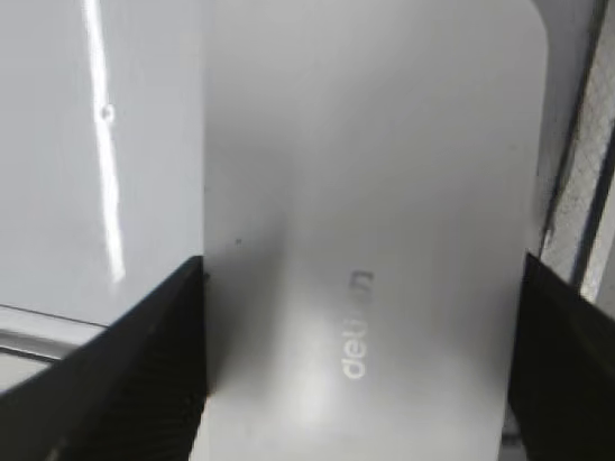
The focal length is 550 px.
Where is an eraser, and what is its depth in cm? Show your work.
Position in the image: (365, 217)
Edge pixels: (205, 210), (529, 214)
Apparent span = sqrt((529 - 205)**2 + (214 - 210)**2) = 324 px
True span ~ 5.9 cm
Depth = focal length * true span / apparent span = 550 * 5.9 / 324 = 10.0 cm
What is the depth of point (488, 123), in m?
0.095
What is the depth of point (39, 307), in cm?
19.5
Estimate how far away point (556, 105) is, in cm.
14.0
